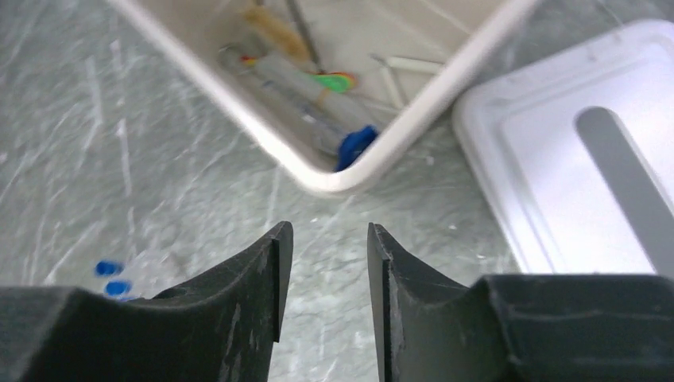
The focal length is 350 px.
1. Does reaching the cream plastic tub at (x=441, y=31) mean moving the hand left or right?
That's right.
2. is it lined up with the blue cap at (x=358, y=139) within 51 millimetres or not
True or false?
False
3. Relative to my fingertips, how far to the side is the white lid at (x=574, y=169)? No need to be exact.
My estimate is 206 millimetres right.
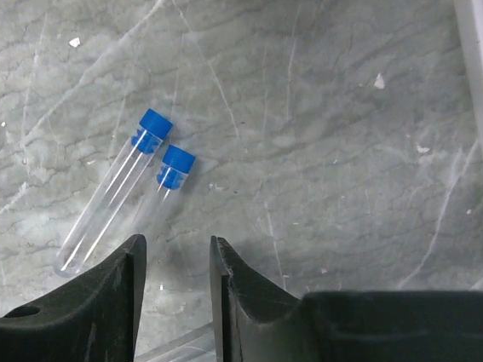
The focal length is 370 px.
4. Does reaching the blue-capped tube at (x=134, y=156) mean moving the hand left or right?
That's left.
